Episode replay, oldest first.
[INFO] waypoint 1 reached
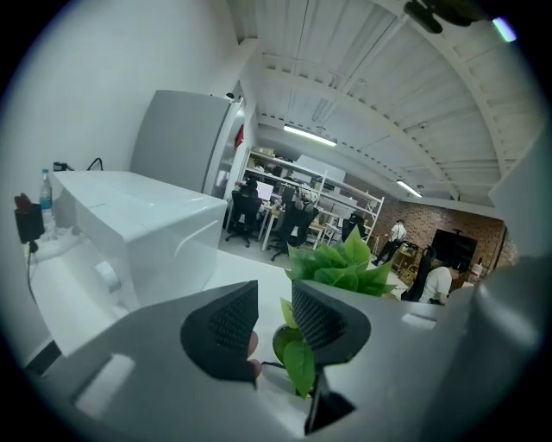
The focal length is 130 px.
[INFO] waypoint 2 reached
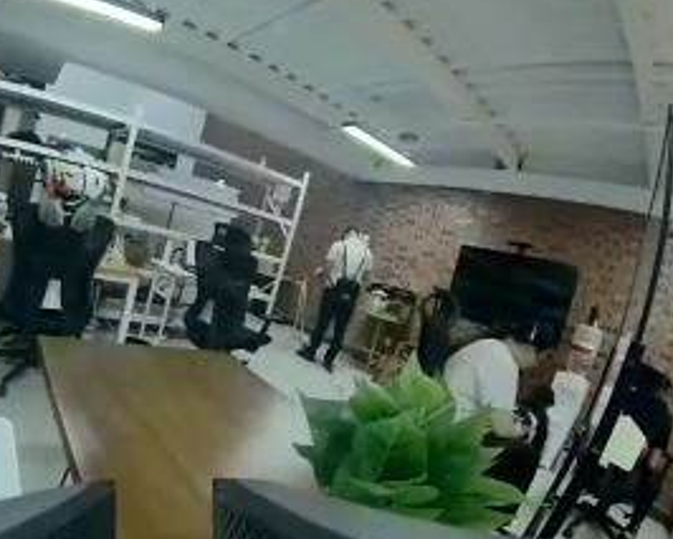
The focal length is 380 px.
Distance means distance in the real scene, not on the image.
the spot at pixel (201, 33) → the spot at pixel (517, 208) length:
3.67 m
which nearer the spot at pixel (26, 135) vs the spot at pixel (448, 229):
The spot at pixel (26, 135)
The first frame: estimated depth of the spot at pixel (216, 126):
0.52 m
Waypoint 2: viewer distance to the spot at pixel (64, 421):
0.45 m
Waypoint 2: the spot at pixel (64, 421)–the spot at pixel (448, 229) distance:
4.70 m
